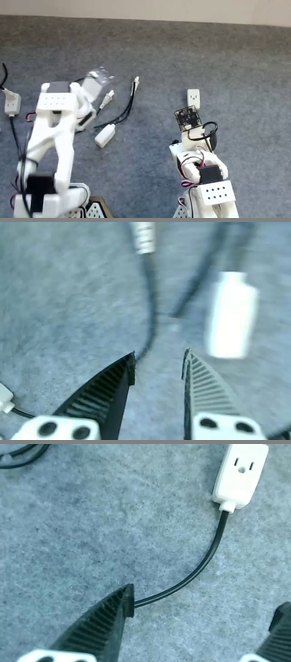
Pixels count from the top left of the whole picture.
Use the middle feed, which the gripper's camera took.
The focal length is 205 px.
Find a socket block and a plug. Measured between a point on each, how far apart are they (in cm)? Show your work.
Socket block: pixel (230, 315), depth ≈ 15.1 cm
Plug: pixel (142, 235), depth ≈ 14.0 cm
Difference in the image plane ≈ 8.3 cm
Depth difference = 15.1 - 14.0 = 1.1 cm
Straight-line distance = √(difference in the image plane² + depth difference²) = √(8.3² + 1.1²) = 8.4 cm
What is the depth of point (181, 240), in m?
0.141
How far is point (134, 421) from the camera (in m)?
0.205
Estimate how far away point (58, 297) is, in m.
0.164
